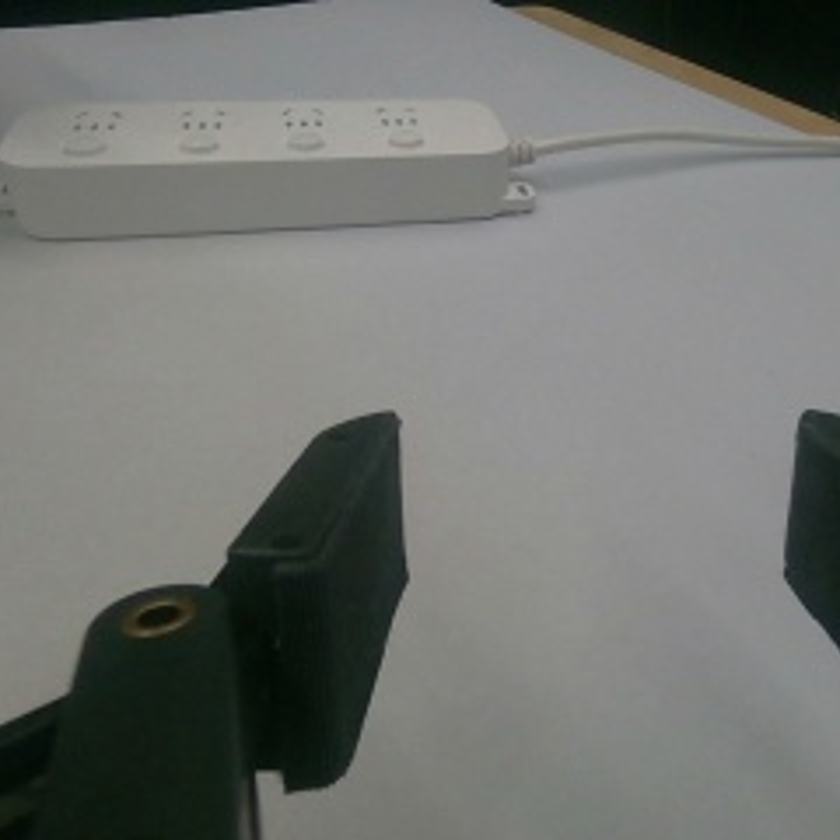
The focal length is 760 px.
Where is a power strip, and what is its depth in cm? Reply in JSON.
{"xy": [117, 166], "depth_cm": 28.8}
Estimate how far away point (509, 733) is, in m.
0.163
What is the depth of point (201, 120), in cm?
32.6
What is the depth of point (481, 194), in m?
0.332
